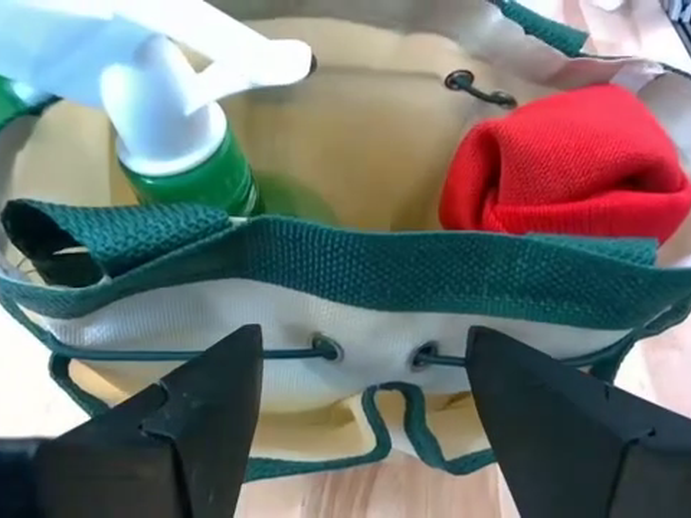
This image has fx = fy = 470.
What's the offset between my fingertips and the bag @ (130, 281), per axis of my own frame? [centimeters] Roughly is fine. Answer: left by 5, up by 2, back by 1
